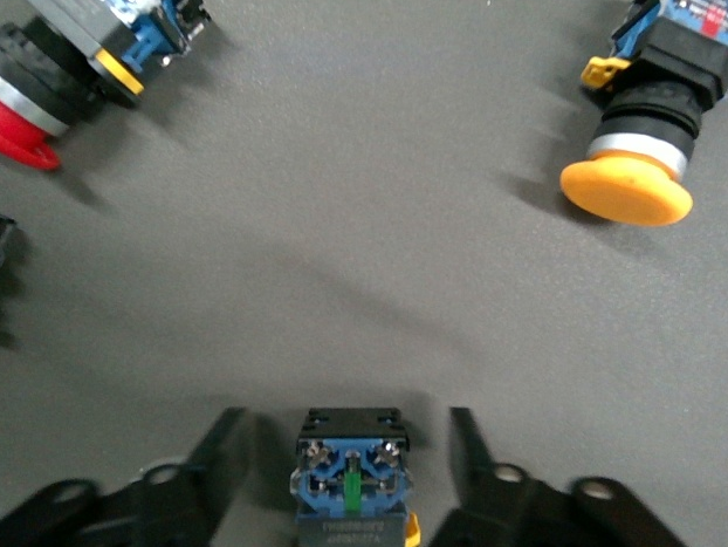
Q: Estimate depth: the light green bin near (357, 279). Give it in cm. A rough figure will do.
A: I can't find the light green bin in this picture.
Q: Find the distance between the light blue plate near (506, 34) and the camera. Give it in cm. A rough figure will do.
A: I can't tell, because I don't see any light blue plate.
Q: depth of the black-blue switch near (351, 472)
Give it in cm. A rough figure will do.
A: Around 14 cm.
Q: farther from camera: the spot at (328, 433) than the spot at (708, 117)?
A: No
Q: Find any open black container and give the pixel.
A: I can't find the open black container in this picture.
